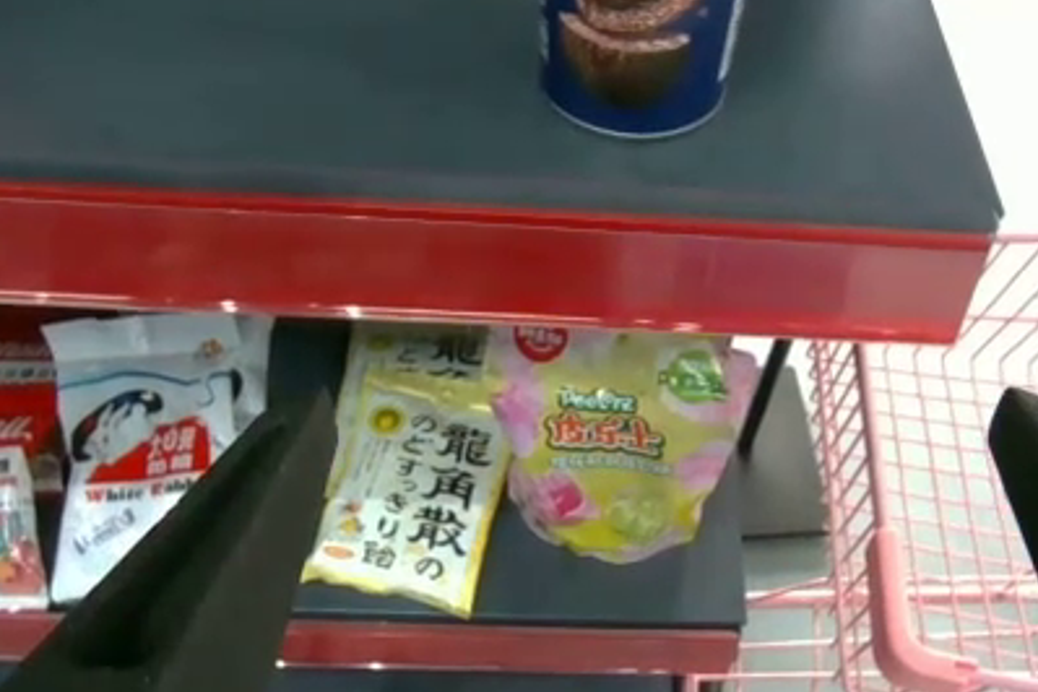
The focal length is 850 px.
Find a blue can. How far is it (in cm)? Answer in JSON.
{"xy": [638, 32], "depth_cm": 25.6}
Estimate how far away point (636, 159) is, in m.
0.280
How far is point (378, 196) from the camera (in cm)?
27.0
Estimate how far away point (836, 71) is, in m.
0.316
